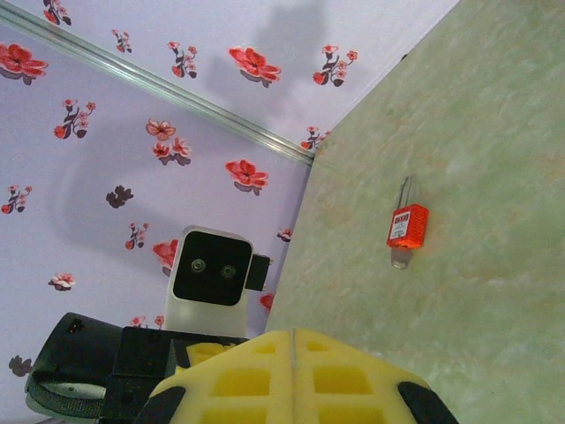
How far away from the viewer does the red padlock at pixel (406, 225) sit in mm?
The camera's distance to the red padlock at pixel (406, 225) comes out to 376 mm.
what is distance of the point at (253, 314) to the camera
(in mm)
The point at (253, 314) sits 815 mm from the camera.
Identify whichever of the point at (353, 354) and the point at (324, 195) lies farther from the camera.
When the point at (353, 354) and the point at (324, 195) are compared by camera distance, the farther is the point at (324, 195).
